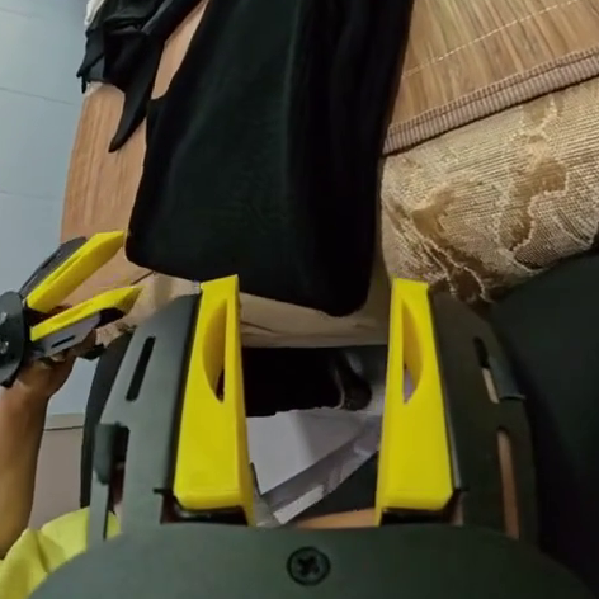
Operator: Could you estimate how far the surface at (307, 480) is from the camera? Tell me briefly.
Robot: It's about 679 millimeters away.
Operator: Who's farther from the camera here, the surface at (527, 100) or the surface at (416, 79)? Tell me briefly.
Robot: The surface at (416, 79), I'd say.
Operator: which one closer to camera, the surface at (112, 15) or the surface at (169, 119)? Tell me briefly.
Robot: The surface at (169, 119).
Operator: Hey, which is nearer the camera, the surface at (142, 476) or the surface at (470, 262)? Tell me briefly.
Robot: Pretty sure it's the surface at (142, 476).
